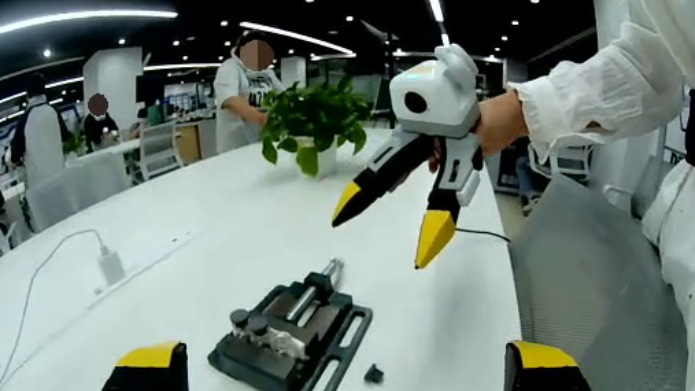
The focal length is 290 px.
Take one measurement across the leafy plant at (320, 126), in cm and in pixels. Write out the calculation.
Actual size ≈ 28.9 cm
Edge pixels: (260, 133), (360, 123)
Size in the image = √((360 − 260)² + (133 − 123)²) = 100 px
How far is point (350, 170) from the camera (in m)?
0.945
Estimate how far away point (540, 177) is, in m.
2.109
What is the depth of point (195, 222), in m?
0.594
